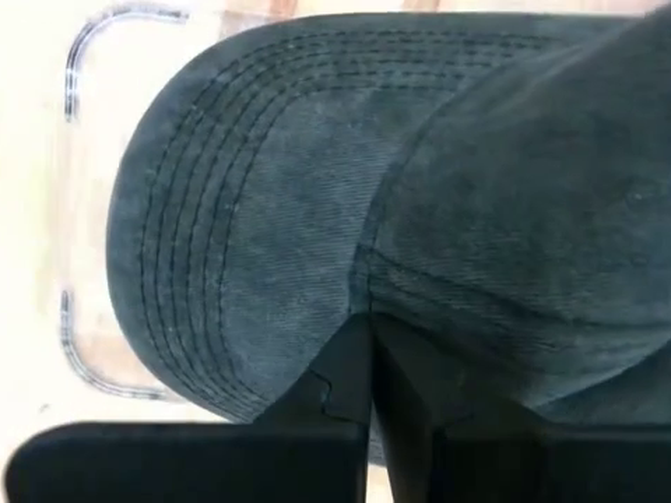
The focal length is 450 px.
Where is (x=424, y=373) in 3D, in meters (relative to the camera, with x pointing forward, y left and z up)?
(0.073, -0.014, -0.020)

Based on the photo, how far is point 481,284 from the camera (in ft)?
0.297

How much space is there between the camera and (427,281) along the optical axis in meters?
0.095

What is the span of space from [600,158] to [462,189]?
0.95 inches

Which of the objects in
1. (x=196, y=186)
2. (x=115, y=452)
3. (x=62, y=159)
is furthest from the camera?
(x=62, y=159)

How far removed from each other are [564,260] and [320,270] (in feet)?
0.162

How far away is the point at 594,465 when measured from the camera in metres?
0.034

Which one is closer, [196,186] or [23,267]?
[196,186]

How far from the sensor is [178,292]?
10.7 centimetres

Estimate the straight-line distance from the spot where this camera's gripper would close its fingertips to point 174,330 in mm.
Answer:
47

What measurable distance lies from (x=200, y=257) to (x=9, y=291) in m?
0.096

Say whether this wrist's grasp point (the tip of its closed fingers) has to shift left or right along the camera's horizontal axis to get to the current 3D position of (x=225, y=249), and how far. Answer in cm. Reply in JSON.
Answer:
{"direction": "left", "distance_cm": 3.3}

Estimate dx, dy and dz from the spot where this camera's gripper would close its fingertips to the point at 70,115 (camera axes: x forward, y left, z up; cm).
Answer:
(2.9, 9.1, 6.2)

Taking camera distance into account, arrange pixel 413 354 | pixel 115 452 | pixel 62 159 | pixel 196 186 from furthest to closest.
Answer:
pixel 62 159, pixel 196 186, pixel 413 354, pixel 115 452

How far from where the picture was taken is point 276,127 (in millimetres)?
99

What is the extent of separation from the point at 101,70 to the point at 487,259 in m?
0.125

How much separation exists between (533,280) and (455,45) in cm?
5.2

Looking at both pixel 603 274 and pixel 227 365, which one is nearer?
pixel 603 274

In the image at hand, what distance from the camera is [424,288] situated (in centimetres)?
9.6

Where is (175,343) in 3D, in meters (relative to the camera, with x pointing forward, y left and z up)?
(0.111, 0.040, -0.023)

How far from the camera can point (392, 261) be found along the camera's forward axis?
0.324ft

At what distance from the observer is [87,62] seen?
13.4 centimetres

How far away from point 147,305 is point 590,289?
0.098 m

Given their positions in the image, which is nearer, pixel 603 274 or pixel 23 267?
pixel 603 274

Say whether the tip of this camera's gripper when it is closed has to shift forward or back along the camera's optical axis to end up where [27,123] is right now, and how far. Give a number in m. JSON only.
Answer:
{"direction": "forward", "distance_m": 0.029}

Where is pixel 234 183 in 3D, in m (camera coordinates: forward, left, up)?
(0.101, 0.023, 0.015)

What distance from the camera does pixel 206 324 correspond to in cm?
10.9
